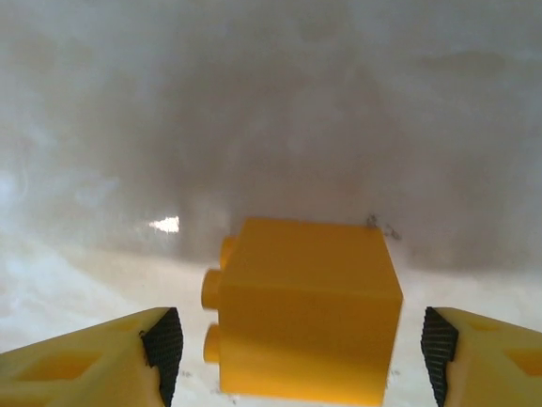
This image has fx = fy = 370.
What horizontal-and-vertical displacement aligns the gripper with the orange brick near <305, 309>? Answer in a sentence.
To center the orange brick near <305, 309> on the tool axis, the gripper moves 0.0 cm right and 1.6 cm up.
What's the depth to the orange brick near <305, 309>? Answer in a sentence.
Relative to the camera, the orange brick near <305, 309> sits at a depth of 7.6 cm.
